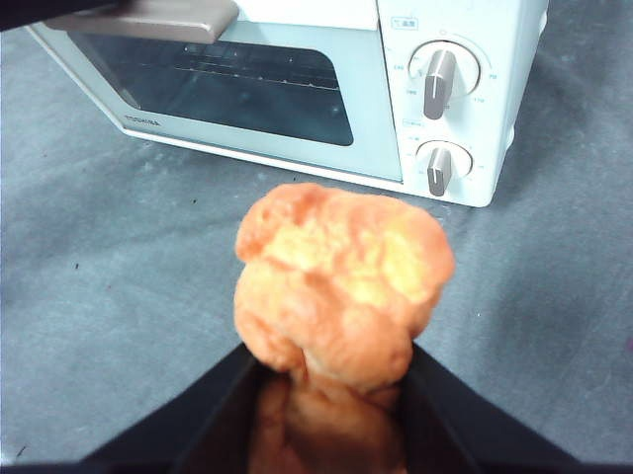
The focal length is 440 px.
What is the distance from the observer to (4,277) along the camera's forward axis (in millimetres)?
441

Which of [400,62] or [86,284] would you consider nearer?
[400,62]

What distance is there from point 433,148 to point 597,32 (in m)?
0.265

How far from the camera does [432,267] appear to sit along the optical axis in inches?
3.76

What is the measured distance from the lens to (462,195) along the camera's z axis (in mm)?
322

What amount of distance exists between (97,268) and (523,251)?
37.2cm

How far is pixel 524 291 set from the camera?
0.320 m

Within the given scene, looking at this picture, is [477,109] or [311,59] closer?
[477,109]

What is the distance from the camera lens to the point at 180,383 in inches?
13.64

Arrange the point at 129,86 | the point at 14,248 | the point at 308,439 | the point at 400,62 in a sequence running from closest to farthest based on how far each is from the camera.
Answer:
1. the point at 308,439
2. the point at 400,62
3. the point at 129,86
4. the point at 14,248

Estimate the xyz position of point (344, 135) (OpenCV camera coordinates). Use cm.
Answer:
(1.5, -7.3, 32.5)

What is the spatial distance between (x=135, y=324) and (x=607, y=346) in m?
0.356

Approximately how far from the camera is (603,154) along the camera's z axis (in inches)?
14.05

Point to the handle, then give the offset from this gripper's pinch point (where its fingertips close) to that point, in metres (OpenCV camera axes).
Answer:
(158,17), offset (-0.090, -0.148, 0.119)

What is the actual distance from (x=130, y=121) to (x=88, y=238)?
0.403 ft

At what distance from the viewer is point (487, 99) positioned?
0.778ft

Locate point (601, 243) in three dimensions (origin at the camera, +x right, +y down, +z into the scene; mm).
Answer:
(200, 6, 324)

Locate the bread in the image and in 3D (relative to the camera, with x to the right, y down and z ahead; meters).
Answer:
(340, 282), at (0.003, 0.010, 0.095)

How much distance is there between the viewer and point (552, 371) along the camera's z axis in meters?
0.292
